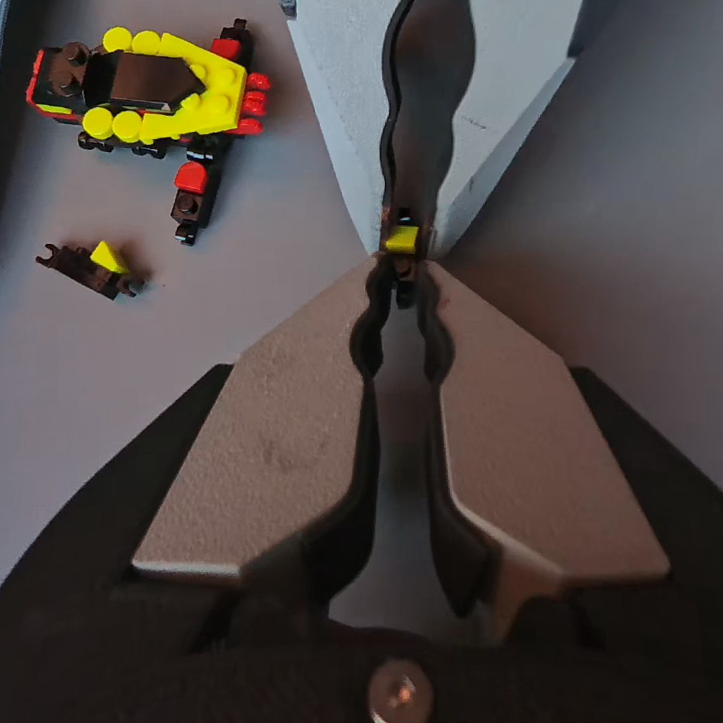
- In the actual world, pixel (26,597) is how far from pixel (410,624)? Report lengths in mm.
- That's roughly 99 mm.
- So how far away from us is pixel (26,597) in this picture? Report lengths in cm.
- 6.7 cm.
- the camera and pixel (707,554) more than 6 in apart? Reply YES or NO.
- NO
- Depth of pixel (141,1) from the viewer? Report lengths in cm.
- Approximately 17.4 cm.
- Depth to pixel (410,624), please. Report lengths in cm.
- 14.3 cm, roughly.
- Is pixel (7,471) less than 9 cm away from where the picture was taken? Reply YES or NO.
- NO
